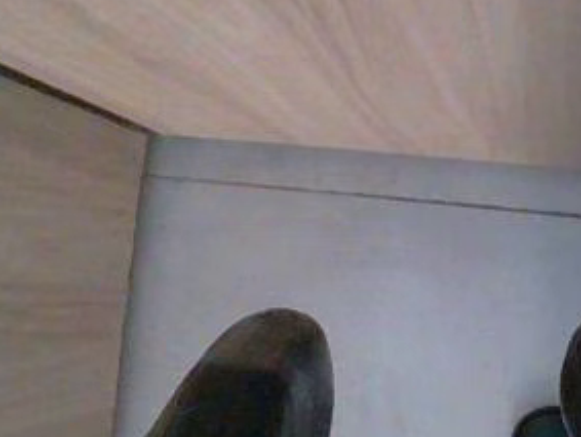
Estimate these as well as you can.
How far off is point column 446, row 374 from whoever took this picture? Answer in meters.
About 0.661 meters.
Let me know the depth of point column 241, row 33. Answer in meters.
Around 0.365 meters.
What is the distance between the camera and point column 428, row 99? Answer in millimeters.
About 438 millimeters.
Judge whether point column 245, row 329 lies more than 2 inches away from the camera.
Yep.
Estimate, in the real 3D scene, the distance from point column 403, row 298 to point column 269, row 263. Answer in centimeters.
Around 11.7 centimeters, point to point.
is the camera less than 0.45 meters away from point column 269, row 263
Nope.
